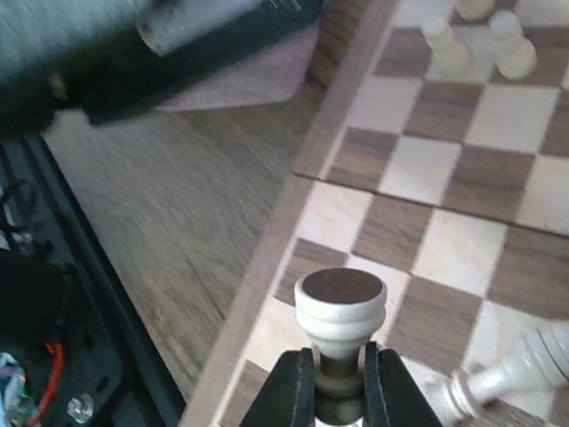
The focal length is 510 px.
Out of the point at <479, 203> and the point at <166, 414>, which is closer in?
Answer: The point at <479, 203>
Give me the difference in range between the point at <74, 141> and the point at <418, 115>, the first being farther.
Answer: 252 mm
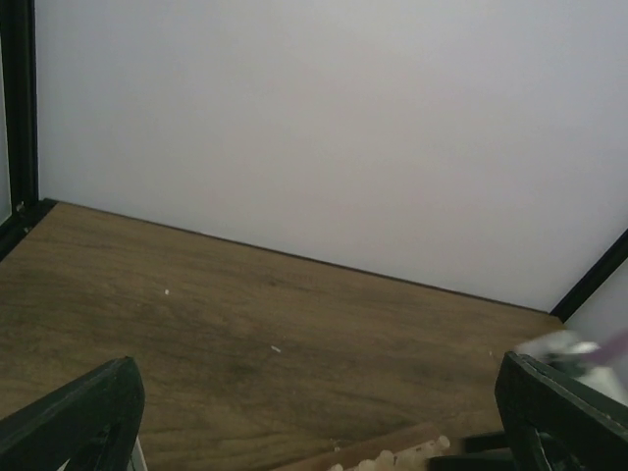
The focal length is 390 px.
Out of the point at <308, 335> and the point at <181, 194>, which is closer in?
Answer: The point at <308, 335>
